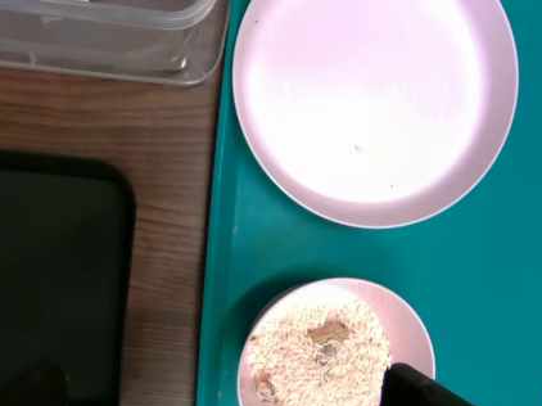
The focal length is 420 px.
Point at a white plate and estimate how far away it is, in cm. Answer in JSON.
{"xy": [376, 79], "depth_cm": 27.7}
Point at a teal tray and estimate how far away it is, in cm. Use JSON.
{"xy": [477, 264], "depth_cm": 29.6}
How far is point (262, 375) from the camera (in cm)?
27.6
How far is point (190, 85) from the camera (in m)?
0.268
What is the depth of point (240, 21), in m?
0.256
